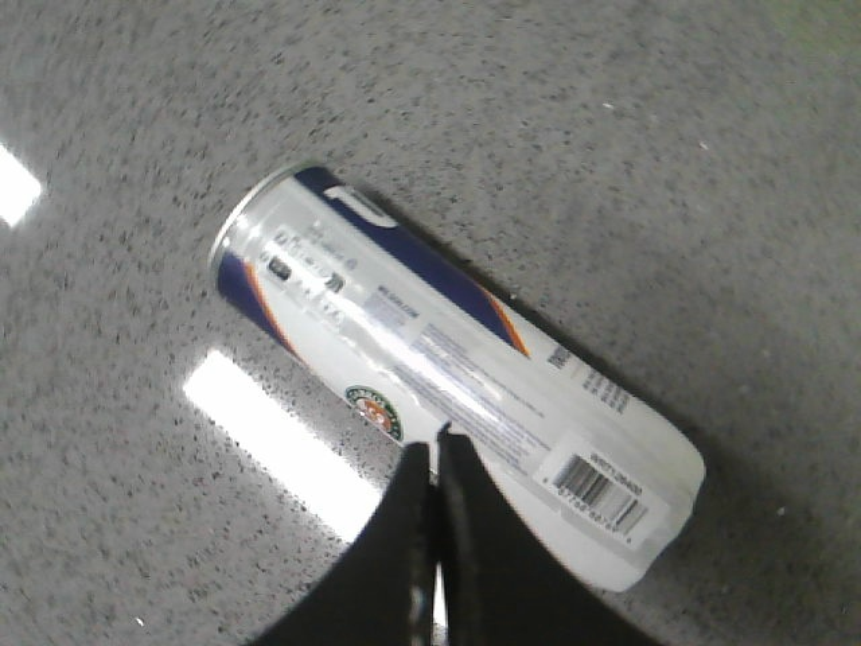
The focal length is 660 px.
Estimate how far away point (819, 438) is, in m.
0.300
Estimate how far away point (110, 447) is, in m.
0.328
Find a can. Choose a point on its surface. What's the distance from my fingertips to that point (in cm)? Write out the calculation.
Where the fingertips would meet: pixel (443, 489), depth ~ 11.7 cm
Can: pixel (405, 335), depth ~ 25.1 cm
Ahead = object depth - fingertip depth = 25.1 - 11.7 = 13.4 cm
Right of the fingertips ~ -1.1 cm
Down from the fingertips ~ -2.1 cm
Total distance = sqrt(ahead**2 + right**2 + down**2) = sqrt(13.4**2 + (-1.1)**2 + (-2.1)**2) = 13.6 cm
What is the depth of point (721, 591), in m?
0.292
